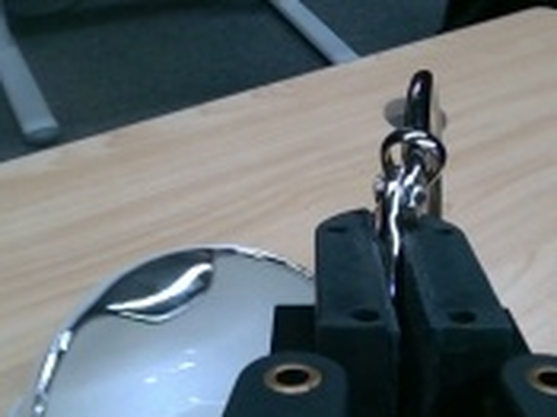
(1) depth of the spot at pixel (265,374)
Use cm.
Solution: 7.2 cm
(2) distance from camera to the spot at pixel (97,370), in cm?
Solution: 24.6 cm
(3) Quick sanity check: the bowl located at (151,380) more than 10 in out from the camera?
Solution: yes
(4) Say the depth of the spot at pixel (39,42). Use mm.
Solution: 1702 mm
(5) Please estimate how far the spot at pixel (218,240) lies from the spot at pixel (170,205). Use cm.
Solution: 4.3 cm
